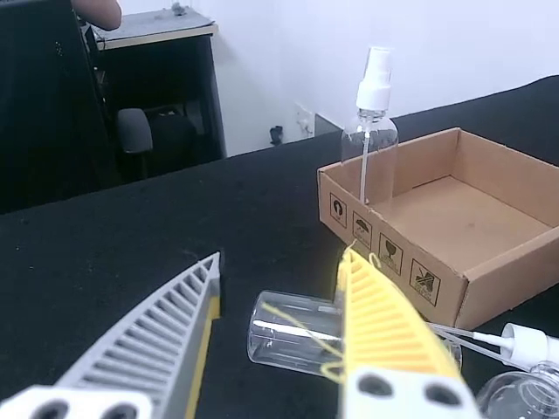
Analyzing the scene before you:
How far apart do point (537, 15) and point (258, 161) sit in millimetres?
559

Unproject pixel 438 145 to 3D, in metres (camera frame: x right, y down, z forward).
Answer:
(0.174, -0.059, 0.408)

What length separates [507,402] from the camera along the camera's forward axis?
0.693 ft

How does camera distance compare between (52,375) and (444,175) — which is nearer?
(52,375)

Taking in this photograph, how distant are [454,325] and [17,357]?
0.29 m

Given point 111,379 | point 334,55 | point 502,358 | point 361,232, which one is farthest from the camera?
point 334,55

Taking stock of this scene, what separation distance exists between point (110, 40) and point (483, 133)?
1.32 meters

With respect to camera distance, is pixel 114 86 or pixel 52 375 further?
pixel 114 86

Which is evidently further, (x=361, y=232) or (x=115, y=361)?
(x=361, y=232)

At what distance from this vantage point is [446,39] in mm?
854

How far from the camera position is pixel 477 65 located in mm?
805

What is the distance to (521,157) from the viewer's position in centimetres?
35.4

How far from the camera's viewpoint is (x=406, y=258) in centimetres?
28.0

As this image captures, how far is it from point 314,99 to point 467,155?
43.60 inches

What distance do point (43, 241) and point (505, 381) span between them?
0.39m

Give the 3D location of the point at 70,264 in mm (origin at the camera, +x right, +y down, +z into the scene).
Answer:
(-176, 55, 354)

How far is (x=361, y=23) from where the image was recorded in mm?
1097

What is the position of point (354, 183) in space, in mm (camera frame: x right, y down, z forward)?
(73, -16, 337)

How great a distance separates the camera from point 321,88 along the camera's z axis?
1395 millimetres

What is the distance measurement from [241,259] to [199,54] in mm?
1438

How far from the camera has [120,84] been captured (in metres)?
1.58

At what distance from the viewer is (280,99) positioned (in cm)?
175.2

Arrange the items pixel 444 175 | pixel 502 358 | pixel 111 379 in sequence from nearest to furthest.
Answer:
pixel 111 379 < pixel 502 358 < pixel 444 175
